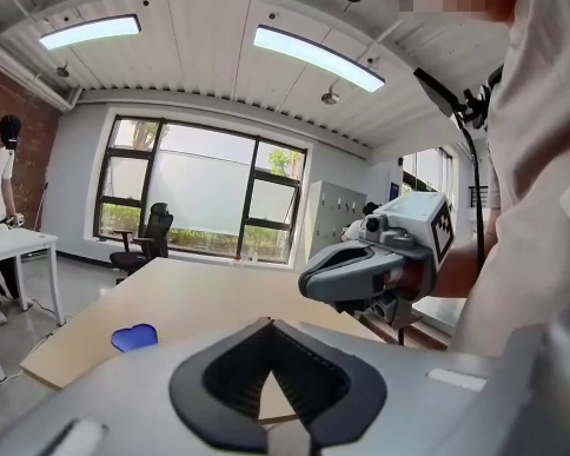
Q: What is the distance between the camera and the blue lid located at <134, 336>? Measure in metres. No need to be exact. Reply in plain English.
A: The z-distance from the camera to the blue lid located at <134, 336> is 0.26 m.
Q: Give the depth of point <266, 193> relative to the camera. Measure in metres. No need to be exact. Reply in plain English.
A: Relative to the camera, point <266, 193> sits at a depth of 3.12 m.
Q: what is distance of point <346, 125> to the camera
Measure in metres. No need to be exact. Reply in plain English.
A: The distance from the camera to point <346, 125> is 2.71 m.
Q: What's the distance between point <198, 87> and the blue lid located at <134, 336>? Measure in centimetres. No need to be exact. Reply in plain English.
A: The real-world distance between point <198, 87> and the blue lid located at <134, 336> is approximately 305 cm.
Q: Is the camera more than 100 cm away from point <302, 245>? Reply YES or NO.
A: YES
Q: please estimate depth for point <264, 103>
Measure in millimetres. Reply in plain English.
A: From the lens, point <264, 103> is about 2428 mm away.
